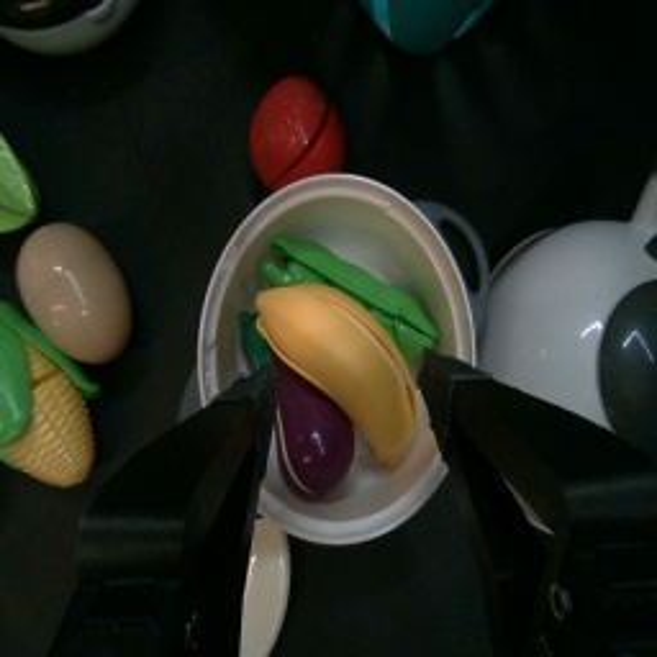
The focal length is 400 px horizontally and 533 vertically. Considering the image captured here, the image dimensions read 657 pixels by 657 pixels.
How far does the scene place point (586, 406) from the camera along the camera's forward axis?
16.6 centimetres

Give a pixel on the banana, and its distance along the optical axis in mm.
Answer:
(345, 368), 167 mm

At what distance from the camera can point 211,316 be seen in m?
0.182

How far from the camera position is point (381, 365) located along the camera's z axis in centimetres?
17.1

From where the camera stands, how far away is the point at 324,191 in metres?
0.184

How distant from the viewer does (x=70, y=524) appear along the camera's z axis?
225 mm

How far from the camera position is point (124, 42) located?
242 millimetres

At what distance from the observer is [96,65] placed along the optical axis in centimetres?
24.1

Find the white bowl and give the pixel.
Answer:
(232, 270)

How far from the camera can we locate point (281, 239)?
195 mm
